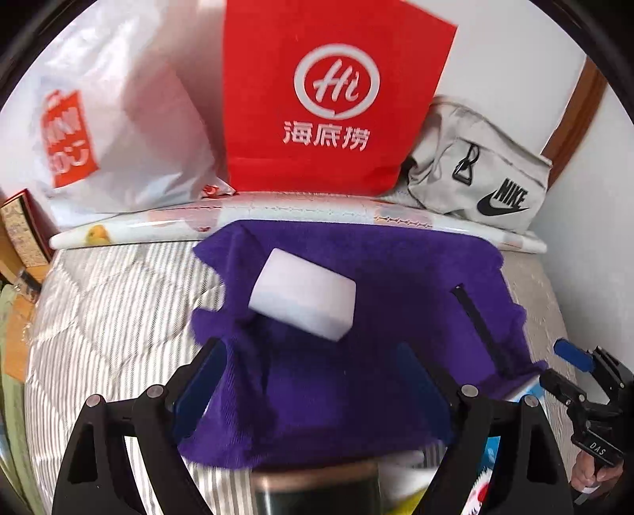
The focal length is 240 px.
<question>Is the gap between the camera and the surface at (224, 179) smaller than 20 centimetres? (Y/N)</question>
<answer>N</answer>
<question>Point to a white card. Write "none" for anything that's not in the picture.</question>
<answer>none</answer>
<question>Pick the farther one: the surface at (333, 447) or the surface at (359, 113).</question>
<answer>the surface at (359, 113)</answer>
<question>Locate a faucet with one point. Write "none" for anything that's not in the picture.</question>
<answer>none</answer>
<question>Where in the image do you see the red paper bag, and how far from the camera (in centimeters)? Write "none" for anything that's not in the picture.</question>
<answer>(332, 99), 19.8 centimetres</answer>
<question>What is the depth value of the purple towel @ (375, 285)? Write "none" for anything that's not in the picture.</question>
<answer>approximately 25.1 centimetres</answer>
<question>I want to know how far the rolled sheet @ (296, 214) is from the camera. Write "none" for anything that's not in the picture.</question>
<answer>approximately 23.9 centimetres</answer>
